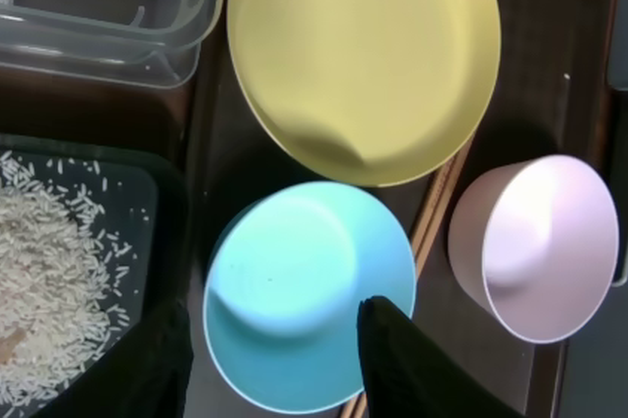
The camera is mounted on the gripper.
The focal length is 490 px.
Q: Please estimate how far the light blue bowl at (302,292) lies ahead of the gripper tips along its pointing axis. Roughly is fine.
A: 154 millimeters
Q: Quick one: lateral offset from the jaws to the light blue bowl at (302,292)? Roughly is fine.
A: Right: 20 millimeters
